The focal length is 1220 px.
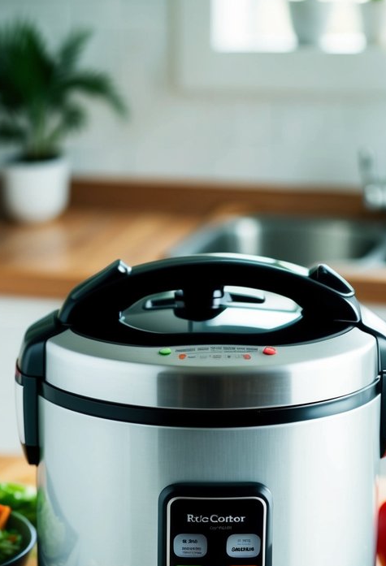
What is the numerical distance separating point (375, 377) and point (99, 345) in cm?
23

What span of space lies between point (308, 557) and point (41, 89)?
7.20ft

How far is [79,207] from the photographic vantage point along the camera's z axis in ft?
10.4

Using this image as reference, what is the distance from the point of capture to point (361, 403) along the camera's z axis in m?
0.98

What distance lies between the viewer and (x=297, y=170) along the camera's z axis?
3.05 m

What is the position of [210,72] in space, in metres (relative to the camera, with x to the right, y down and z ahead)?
(0.04, -0.52, 3.04)

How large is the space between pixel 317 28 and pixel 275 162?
340 millimetres

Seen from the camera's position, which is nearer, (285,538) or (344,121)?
(285,538)

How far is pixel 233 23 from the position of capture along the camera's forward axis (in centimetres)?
311

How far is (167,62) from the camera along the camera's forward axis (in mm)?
3087

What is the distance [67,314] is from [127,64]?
217 cm

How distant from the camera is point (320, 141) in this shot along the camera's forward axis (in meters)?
3.02

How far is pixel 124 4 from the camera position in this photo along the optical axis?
10.1ft

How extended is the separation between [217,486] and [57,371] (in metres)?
0.17

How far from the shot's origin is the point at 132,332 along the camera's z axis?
100cm

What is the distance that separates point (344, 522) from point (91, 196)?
89.6 inches

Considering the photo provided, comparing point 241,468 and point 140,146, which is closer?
point 241,468

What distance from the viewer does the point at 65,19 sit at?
3.13 m

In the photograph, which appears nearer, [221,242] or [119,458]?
[119,458]

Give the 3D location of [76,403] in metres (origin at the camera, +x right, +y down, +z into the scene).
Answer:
(-0.09, 0.10, 0.97)

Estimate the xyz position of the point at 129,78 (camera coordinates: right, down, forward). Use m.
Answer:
(-0.16, -0.52, 3.12)
